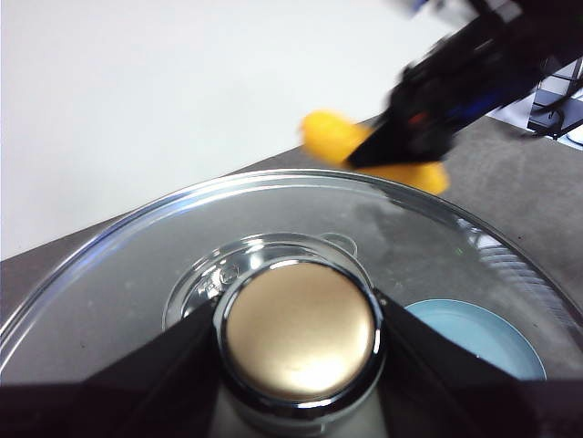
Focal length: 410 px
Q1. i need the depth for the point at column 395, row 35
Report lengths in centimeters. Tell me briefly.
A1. It's roughly 104.6 centimetres from the lens.

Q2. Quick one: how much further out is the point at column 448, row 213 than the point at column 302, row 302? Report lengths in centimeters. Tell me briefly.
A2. Approximately 12.2 centimetres.

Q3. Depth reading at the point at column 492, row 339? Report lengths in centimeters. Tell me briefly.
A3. 55.8 centimetres.

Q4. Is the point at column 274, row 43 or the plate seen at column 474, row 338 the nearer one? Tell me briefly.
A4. I'd say the plate seen at column 474, row 338.

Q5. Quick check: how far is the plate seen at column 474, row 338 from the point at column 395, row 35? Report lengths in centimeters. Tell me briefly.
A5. It comes to 79.1 centimetres.

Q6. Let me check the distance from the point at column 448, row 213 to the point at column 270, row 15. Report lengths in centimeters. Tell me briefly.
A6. Best guess: 73.8 centimetres.

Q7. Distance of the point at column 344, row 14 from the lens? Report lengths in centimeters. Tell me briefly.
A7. 92.4 centimetres, roughly.

